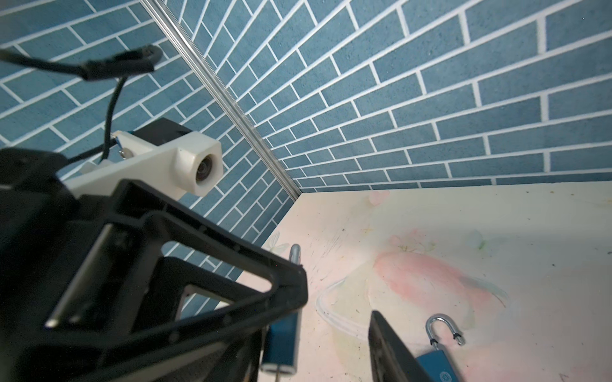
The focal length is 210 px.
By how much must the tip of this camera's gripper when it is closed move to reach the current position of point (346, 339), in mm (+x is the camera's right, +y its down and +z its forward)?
(54, 144, 229)

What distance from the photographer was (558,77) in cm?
24.8

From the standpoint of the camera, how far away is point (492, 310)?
0.827 ft

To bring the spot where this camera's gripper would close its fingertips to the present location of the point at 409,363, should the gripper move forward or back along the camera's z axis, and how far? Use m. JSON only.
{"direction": "back", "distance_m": 0.028}

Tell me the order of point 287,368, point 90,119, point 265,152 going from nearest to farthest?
point 287,368, point 90,119, point 265,152

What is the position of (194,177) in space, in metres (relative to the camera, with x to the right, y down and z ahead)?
(-0.068, -0.012, 0.126)

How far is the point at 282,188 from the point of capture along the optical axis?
0.78m

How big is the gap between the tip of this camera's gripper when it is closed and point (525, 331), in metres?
0.27

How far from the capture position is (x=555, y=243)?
26.3 cm

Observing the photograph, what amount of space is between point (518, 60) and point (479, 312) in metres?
0.28

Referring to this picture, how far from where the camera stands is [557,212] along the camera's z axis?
0.28 metres

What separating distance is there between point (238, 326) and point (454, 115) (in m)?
0.40

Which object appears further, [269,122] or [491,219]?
[269,122]

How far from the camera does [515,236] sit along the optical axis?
292 mm

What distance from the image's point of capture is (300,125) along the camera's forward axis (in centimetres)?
55.1

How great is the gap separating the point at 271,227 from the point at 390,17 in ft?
2.00

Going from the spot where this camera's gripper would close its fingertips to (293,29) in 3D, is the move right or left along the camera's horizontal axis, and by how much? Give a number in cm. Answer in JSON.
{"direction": "left", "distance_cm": 3.1}

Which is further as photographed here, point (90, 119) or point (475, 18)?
point (90, 119)

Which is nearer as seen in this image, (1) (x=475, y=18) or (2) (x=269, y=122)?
(1) (x=475, y=18)

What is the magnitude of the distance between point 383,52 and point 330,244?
0.35 metres

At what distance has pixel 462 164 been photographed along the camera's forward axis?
0.38 m

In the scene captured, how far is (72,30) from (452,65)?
0.71 m

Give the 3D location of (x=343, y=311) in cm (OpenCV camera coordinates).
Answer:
(5.3, 17.2, 35.8)

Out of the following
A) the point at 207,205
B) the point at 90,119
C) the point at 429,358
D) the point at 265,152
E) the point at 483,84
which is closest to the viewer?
the point at 429,358

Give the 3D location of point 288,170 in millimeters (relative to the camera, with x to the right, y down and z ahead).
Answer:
(-76, -93, 741)

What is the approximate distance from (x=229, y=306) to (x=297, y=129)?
1.748 feet

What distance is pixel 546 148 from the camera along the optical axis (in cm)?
29.9
